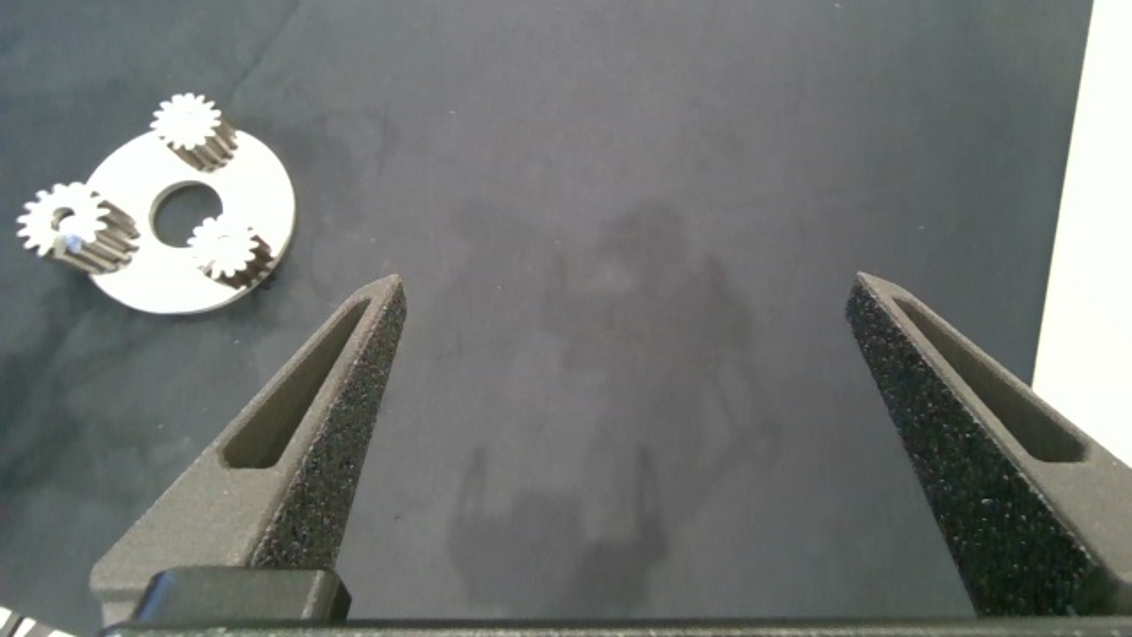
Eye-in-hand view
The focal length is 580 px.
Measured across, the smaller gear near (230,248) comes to 46 millimeters.
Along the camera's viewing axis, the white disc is 367 millimeters out.
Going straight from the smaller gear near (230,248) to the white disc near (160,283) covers 62 millimeters.
